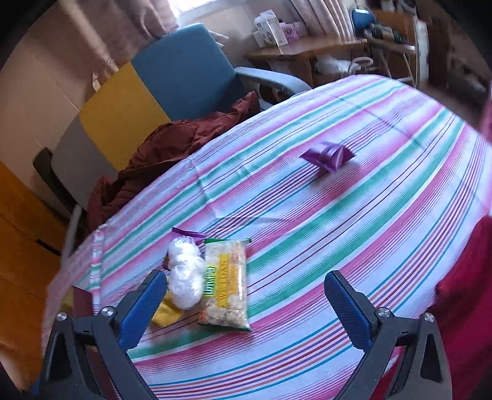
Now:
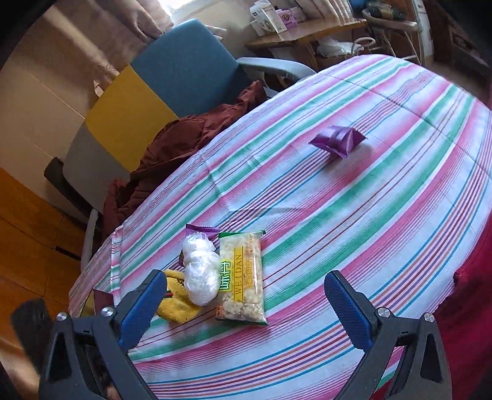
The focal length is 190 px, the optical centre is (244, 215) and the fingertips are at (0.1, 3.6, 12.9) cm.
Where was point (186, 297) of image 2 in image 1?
[169, 301]
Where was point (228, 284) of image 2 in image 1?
[212, 290]
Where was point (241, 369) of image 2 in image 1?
[222, 375]
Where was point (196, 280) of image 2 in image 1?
[181, 283]
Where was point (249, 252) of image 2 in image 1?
[235, 258]
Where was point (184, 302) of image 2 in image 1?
[167, 305]
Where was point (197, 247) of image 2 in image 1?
[184, 251]
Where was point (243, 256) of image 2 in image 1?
[228, 262]
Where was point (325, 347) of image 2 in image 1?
[308, 355]
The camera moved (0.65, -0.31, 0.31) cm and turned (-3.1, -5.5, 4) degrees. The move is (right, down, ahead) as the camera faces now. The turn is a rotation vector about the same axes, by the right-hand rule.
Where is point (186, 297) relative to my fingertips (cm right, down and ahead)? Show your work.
Match in image 1: (169, 301)
Lens distortion: too large to triangulate
Estimated depth ~ 19.5 cm
Right of the camera ~ -6.6 cm
Down from the camera ~ 9.3 cm
From the fingertips = (right, down, depth) - fingertips = (-6.6, 9.3, 19.5) - (0.1, 3.6, 12.9) = (-6.7, 5.7, 6.6) cm
Between the fingers? no
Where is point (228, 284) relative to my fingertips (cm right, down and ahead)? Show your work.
Match in image 1: (212, 290)
Lens distortion: small
Without the rotation = (212, 290) rotated by (3.1, 5.5, -4) degrees = (236, 279)
Shift in x = 236 - 228 = 8 px, too small to triangulate
Estimated depth ~ 18.7 cm
Right of the camera ~ -1.7 cm
Down from the camera ~ 7.1 cm
From the fingertips = (right, down, depth) - fingertips = (-1.7, 7.1, 18.7) - (0.1, 3.6, 12.9) = (-1.8, 3.5, 5.8) cm
Between the fingers? no
